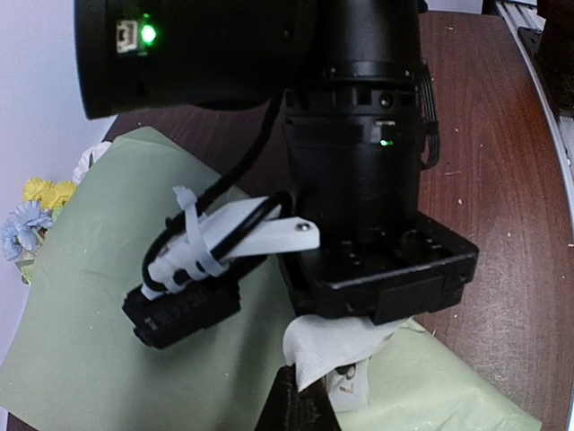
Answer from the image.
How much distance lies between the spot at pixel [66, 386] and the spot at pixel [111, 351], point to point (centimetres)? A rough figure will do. 4
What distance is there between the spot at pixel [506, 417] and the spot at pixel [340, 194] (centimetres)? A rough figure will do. 18
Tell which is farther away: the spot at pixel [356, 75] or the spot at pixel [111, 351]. spot at pixel [111, 351]
